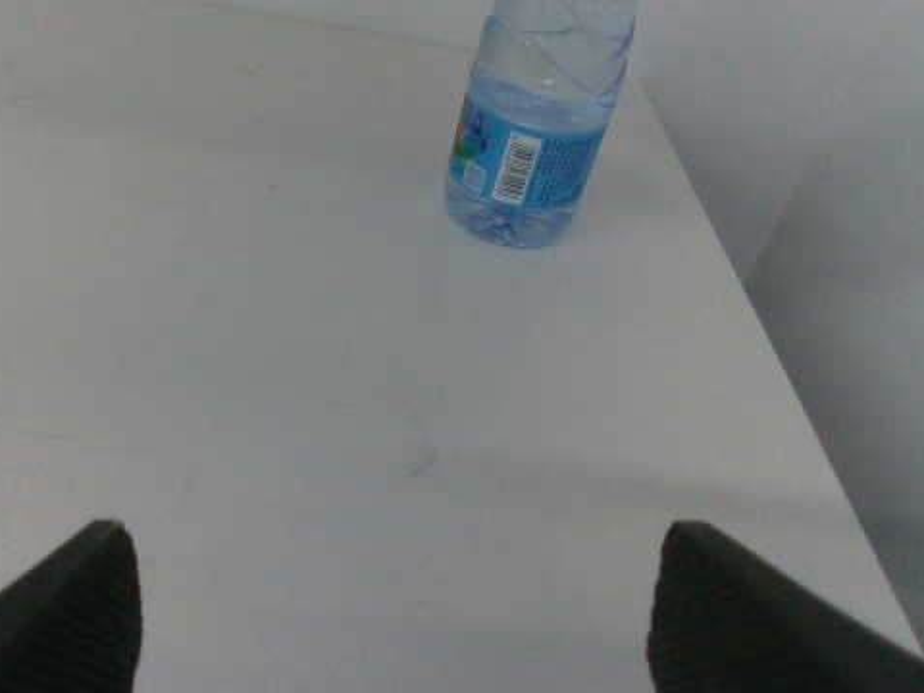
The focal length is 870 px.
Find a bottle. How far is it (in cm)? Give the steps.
Position in the image: (555, 41)
Opposite edges: (466, 93), (603, 133)
Apparent size = √((603 − 466)² + (133 − 93)²) = 143 px
Real size ≈ 6.4 cm
Distance = focal length × real size ÷ apparent size = 870 × 6.4 ÷ 143 = 38.9 cm
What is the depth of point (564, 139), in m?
0.385
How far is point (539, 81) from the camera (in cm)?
37.6
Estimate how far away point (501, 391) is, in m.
0.332
